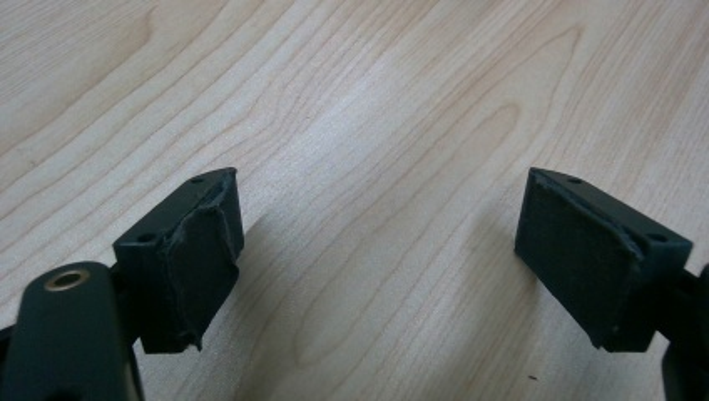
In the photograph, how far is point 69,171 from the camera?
0.11 meters

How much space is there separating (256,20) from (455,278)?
4.63 inches

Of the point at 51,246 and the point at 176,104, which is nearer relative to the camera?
the point at 51,246

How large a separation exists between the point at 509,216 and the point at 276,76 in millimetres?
89

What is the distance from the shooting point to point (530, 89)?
125mm

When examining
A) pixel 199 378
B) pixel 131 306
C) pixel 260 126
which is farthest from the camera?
pixel 260 126

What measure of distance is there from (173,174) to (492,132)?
10.1 cm

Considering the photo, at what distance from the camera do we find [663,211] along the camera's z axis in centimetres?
10.6

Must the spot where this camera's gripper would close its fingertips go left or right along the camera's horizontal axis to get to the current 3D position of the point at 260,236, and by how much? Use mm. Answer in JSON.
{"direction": "left", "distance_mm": 36}

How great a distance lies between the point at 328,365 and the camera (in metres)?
0.09

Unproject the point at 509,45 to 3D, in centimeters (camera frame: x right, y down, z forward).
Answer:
(5.7, -5.7, 13.3)

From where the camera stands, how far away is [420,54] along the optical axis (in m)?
0.13

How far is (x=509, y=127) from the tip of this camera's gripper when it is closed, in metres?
0.05

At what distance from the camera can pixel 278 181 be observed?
109mm

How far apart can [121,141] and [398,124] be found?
89mm

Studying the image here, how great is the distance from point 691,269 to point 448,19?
112 mm

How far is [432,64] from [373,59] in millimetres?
21

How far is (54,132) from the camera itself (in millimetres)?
116

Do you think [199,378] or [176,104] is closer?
[199,378]

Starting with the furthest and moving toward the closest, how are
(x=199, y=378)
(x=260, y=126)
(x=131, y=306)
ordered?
(x=260, y=126), (x=199, y=378), (x=131, y=306)

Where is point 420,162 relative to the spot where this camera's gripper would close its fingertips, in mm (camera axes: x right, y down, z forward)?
(10, -14, 1)

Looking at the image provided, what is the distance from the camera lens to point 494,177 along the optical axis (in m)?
0.11

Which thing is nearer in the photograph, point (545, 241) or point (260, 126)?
point (545, 241)

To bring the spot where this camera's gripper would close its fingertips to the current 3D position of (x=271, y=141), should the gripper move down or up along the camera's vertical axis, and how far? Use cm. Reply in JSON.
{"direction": "up", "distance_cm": 2.1}

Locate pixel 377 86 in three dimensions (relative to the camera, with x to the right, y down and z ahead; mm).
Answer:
(8, -40, 125)

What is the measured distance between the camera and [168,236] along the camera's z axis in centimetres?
6.1

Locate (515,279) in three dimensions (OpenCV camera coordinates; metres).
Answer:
(0.043, 0.021, 0.097)
